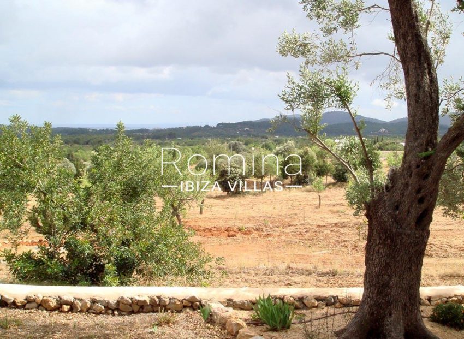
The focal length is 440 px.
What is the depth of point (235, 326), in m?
5.13
